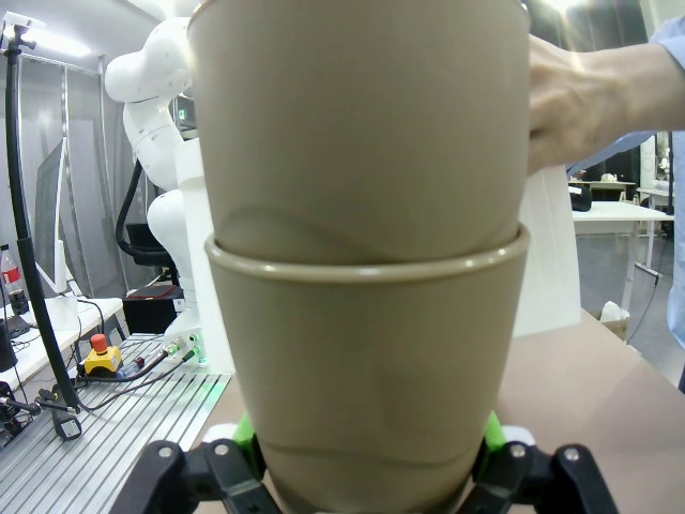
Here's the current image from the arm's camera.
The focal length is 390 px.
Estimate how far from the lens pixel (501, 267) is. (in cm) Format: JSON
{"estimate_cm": 6.7}
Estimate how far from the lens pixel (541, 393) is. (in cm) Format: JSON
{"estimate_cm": 41.7}
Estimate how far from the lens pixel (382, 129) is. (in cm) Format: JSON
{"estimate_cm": 5.4}
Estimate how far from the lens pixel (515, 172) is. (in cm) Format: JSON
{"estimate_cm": 6.5}
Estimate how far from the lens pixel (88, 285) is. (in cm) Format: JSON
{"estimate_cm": 333.7}
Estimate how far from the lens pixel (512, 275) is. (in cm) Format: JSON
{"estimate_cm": 7.0}
